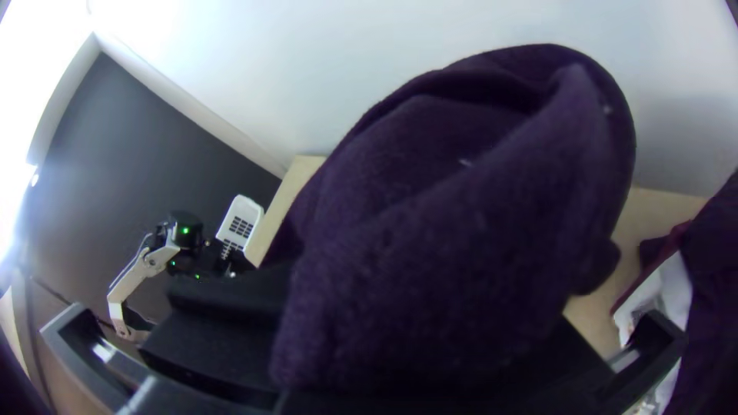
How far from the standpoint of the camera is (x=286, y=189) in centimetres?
86.3

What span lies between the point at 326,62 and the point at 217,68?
0.40 m

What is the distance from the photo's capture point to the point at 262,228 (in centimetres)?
84.3

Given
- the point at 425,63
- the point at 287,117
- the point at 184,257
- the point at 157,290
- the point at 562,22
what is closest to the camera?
the point at 562,22

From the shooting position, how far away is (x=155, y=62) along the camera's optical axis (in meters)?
0.74

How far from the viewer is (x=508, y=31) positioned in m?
0.23

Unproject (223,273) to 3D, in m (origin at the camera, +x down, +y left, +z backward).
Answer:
(0.189, 0.285, -0.433)

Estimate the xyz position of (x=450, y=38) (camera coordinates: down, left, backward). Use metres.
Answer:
(-0.168, -0.099, -0.281)

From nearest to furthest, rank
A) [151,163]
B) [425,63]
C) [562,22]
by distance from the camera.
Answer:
[562,22], [425,63], [151,163]

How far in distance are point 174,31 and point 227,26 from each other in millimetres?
285

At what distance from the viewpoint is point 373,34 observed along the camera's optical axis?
329 mm

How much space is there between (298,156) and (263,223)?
0.893ft

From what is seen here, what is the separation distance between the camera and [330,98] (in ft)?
1.76

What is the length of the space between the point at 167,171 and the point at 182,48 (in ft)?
3.60

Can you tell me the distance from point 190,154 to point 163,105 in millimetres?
381

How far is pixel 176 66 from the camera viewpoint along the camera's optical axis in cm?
69.1

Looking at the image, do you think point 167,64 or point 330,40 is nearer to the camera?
point 330,40

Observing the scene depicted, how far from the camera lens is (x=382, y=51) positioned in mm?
353

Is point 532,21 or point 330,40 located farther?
point 330,40

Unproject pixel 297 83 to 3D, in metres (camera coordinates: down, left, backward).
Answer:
(-0.199, 0.154, -0.528)

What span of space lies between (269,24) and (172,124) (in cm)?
143.9

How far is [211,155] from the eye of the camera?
59.58 inches
